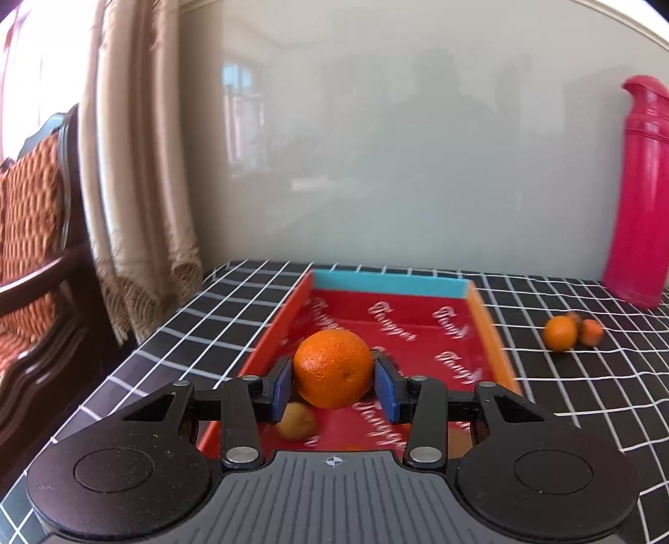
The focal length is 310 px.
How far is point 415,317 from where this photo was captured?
323mm

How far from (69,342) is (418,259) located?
2.358 ft

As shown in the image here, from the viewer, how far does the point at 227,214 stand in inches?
21.74

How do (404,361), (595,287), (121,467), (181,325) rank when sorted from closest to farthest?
(121,467), (404,361), (181,325), (595,287)

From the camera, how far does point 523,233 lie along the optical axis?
44.8 cm

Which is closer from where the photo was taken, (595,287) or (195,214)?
(595,287)

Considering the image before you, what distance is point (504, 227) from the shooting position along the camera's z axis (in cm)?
45.4

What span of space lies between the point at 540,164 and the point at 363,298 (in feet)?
1.235

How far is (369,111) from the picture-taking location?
429mm

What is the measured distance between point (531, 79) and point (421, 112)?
0.676 ft

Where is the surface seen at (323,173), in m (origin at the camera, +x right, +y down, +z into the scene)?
(-0.019, -0.189, 0.486)

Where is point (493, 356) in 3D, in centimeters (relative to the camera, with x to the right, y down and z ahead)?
(11.7, 5.0, 20.5)

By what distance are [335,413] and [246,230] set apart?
0.424 m

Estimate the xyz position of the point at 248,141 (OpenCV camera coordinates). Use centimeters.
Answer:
(-14.9, -25.6, 48.7)

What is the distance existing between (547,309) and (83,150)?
29.95 inches

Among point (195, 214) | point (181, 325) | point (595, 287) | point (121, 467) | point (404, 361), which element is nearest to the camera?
point (121, 467)

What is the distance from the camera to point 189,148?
1.672 ft

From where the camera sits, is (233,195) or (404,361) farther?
(233,195)

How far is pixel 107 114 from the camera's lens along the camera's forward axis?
0.345 m

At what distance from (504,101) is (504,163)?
10.5 cm

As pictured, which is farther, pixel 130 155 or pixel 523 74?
pixel 130 155

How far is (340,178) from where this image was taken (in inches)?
19.07

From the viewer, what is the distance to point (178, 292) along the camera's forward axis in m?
0.543
